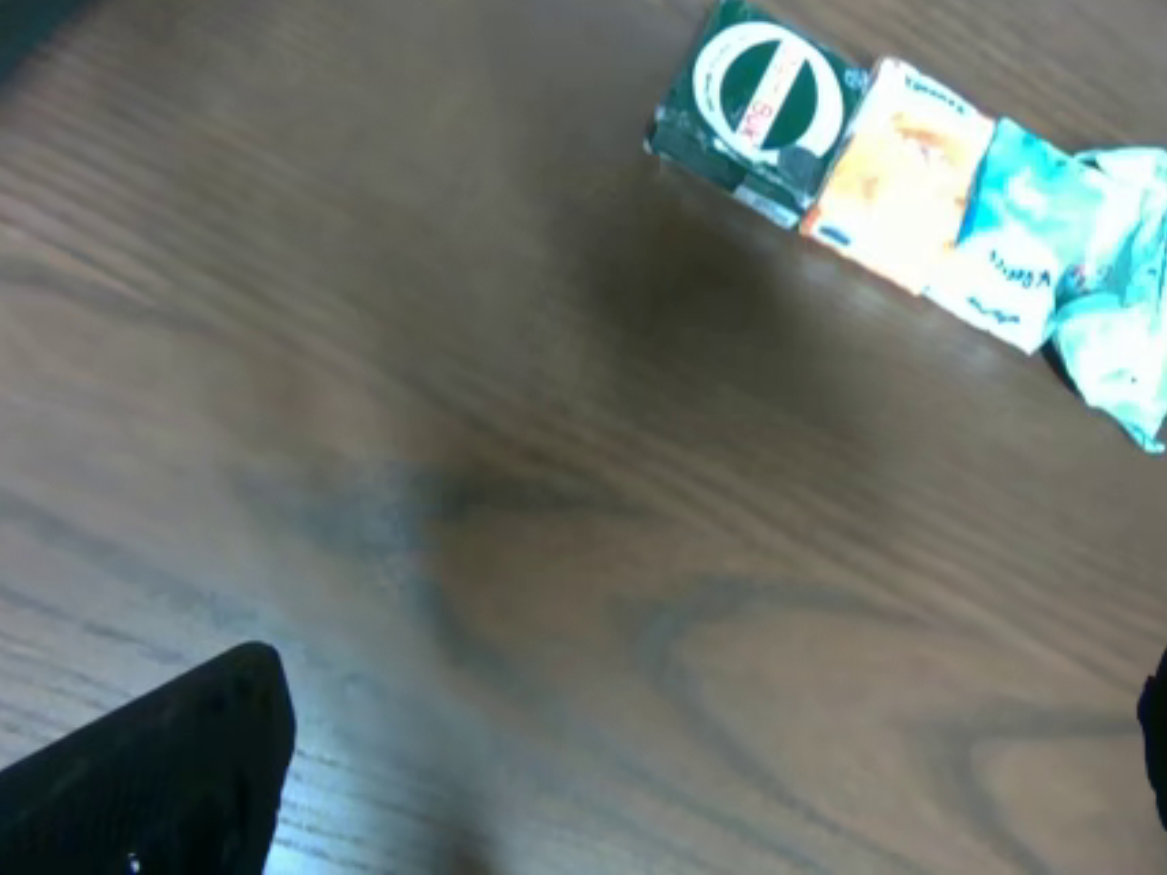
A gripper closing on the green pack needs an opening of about 0.06 m.
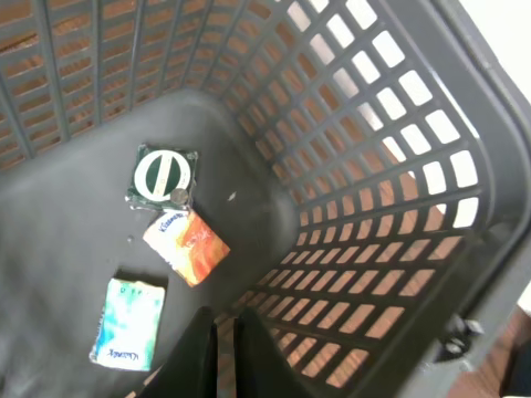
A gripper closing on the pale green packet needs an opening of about 0.05 m.
